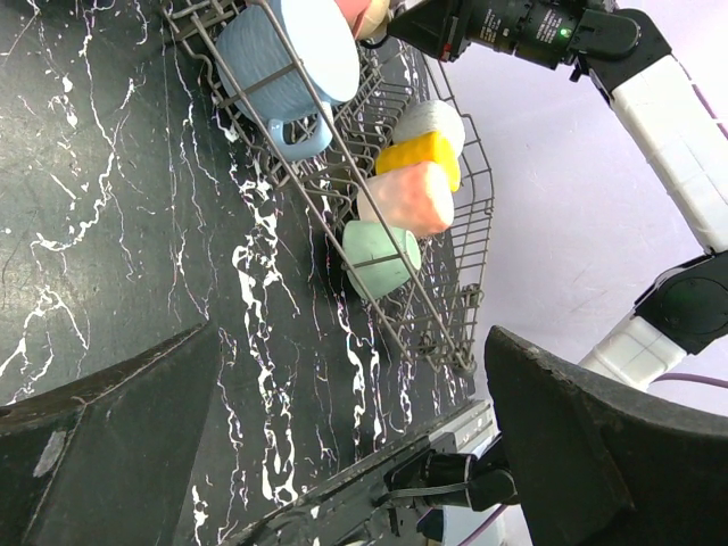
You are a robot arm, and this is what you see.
Q1. Which of these is closer to the viewer: the spot at pixel (117, 74) or the spot at pixel (711, 142)?
A1. spot at pixel (117, 74)

Q2. Along the viewing direction, how far away is the spot at pixel (691, 176), in m? Just the number.
A2. 0.395

Q3. Along the viewing direction, how far away is the spot at pixel (670, 512), in m? Just the number.
A3. 0.062

Q4. Based on this photo, what's the distance between the spot at pixel (87, 321) and the spot at pixel (711, 142), in m? Just the number.
A4. 0.508

Q5. Ranking the spot at pixel (264, 476) and the spot at pixel (377, 116) by distance from the camera, which comes out farther?
A5. spot at pixel (377, 116)

Q6. Where along the depth axis is the spot at pixel (87, 321), counting from the camera, in m? Just the number.
A6. 0.256

Q7. need distance the spot at pixel (691, 176) to the spot at pixel (117, 74)
Use m. Just the number.
A7. 0.475

